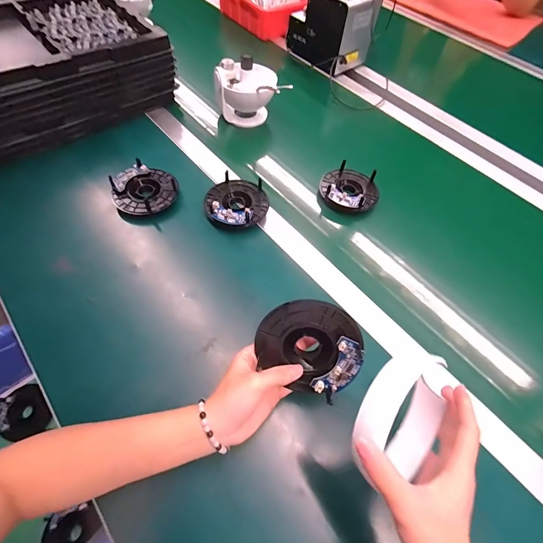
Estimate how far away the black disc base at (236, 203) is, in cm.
50.1
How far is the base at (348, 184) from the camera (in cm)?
54.5
